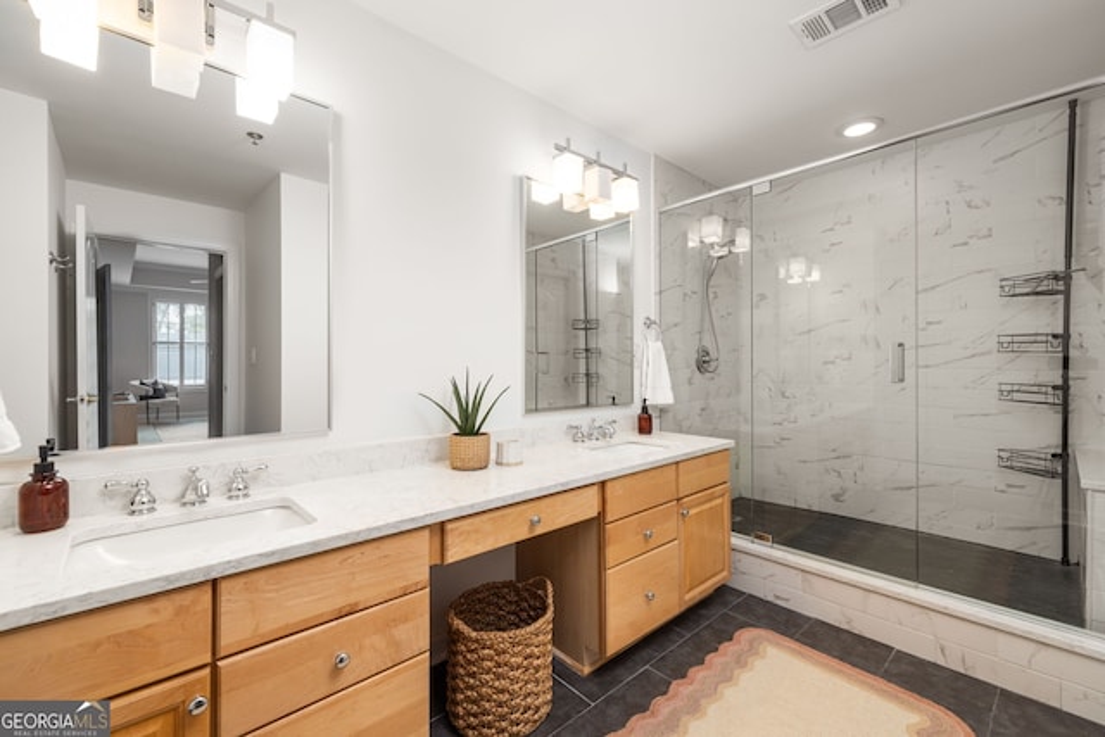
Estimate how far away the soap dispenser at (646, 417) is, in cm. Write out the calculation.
Opposite edges: (645, 398), (645, 435)
Physical size ≈ 20.1 cm
Apparent size = 435 - 398 = 37 px
Focal length ≈ 470 px
Depth = focal length · physical size / apparent size = 470 · 20.1 / 37 = 255.3 cm
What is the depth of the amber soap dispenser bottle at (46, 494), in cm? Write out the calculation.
Opposite edges: (45, 444), (44, 532)
Physical size ≈ 20.0 cm
Apparent size = √((45 - 44)² + (532 - 444)²) = 88 px
Depth = focal length · physical size / apparent size = 470 · 20.0 / 88 = 106.8 cm
